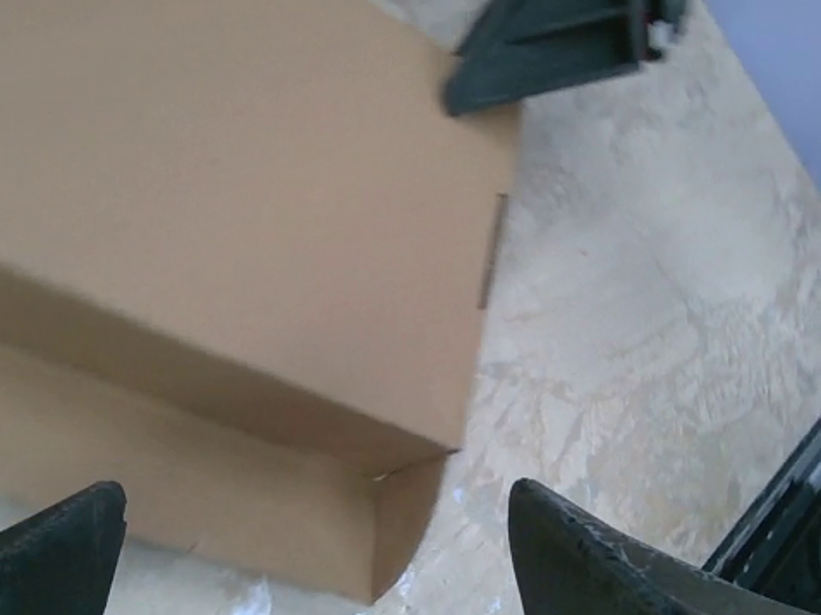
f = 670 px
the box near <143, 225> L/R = left
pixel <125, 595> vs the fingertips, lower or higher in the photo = lower
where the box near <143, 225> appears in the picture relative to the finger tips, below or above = above
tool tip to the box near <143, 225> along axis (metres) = 0.10
